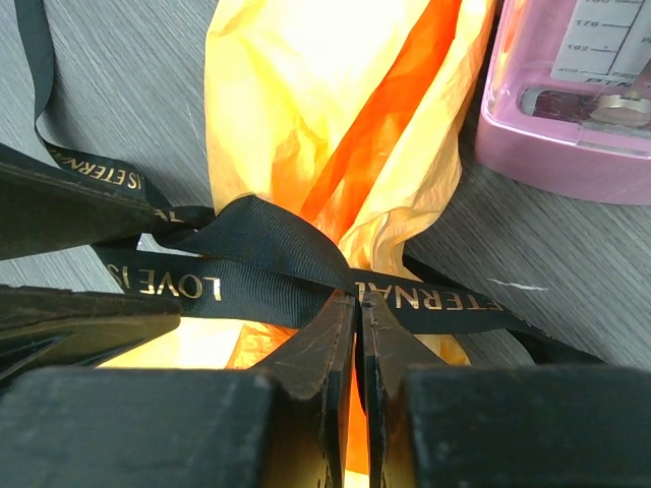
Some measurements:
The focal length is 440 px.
Estimate the distance between the camera and the spot at pixel column 480, row 204.

About 0.20 meters.

Estimate the distance between the camera and the spot at pixel column 515, row 279.

About 0.19 meters.

Estimate the distance between the camera and the spot at pixel column 64, row 215.

About 0.16 meters.

Estimate the distance between the camera and the spot at pixel column 617, row 119.

About 0.12 meters.

Estimate the distance between the camera and the spot at pixel column 400, row 109.

About 0.15 meters.

Estimate the distance between the camera and the spot at pixel column 573, row 238.

About 0.18 meters.

